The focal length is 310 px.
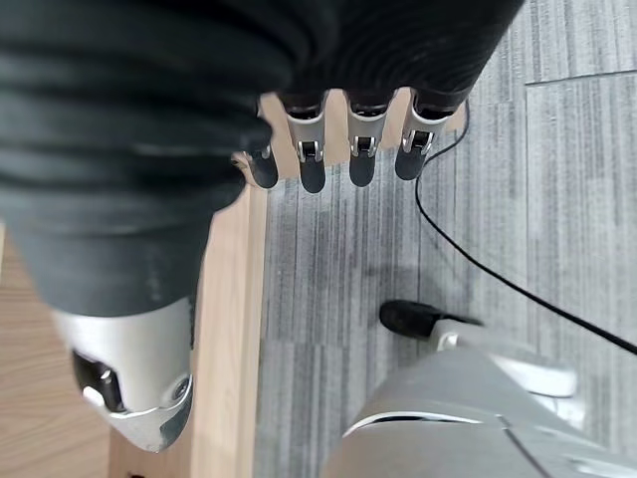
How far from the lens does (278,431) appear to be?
26.04 inches

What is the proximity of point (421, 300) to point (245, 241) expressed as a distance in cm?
37.3

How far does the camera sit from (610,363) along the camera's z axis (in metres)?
0.461

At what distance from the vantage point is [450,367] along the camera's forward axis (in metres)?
0.199

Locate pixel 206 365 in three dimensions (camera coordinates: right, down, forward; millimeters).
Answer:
(-208, 239, 673)

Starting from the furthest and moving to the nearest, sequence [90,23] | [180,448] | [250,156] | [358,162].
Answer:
[180,448]
[358,162]
[250,156]
[90,23]

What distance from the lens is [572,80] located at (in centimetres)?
52.4

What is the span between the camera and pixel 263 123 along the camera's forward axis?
6.9 centimetres

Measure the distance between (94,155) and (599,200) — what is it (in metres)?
0.673

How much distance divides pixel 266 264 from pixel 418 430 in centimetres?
61.7

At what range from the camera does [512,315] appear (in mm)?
521

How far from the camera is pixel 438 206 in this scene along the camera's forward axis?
582 mm

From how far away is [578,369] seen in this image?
18.81 inches

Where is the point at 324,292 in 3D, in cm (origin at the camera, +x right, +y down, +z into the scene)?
(4.5, 7.9, 65.5)

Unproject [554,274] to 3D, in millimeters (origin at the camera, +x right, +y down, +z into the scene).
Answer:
(404, 31, 502)

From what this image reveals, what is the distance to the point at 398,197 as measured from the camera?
61.4cm

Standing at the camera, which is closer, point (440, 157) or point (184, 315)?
point (184, 315)

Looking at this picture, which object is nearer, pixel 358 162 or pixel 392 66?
pixel 392 66

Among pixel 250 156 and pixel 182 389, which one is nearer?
pixel 182 389

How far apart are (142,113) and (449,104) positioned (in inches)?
3.75

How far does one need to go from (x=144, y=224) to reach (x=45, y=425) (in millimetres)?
780

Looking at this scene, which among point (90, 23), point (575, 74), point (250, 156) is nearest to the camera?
point (90, 23)
